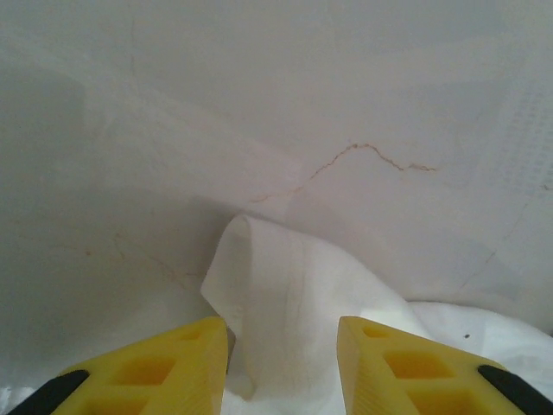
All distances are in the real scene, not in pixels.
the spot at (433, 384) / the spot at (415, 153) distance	128 mm.
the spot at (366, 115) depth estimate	140 mm.
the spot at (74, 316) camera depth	89 mm.
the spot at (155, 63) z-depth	88 mm.
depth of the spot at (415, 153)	166 mm.
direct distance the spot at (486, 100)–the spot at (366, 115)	108 mm.
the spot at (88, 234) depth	87 mm.
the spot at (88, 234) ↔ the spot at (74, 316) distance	23 mm.
